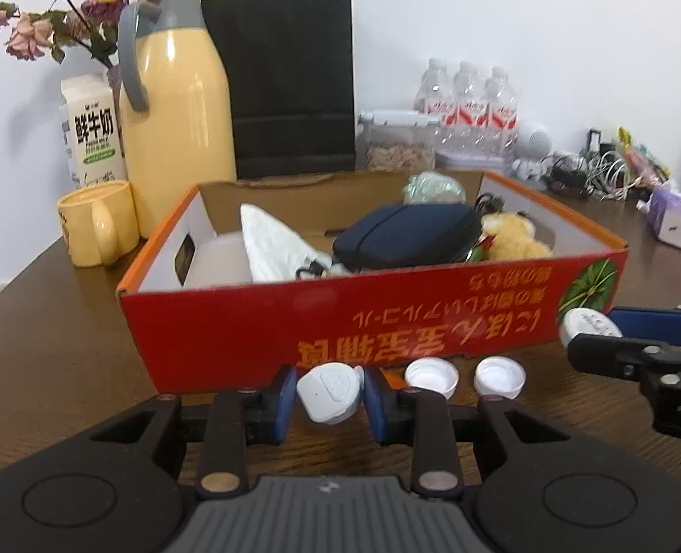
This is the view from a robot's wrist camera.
**What's the camera's distance to the spot at (x=416, y=280)? Answer in a sentence.**
Relative to the camera, the spot at (x=416, y=280) sits at a depth of 18.0cm.

**distance from camera to the spot at (x=567, y=347)? Answer in a sentence.**
Looking through the camera, the spot at (x=567, y=347) is about 15.7cm away.

**What's the depth to the spot at (x=583, y=191)? Answer in a sentence.**
The spot at (x=583, y=191) has a depth from the camera of 61.2cm.

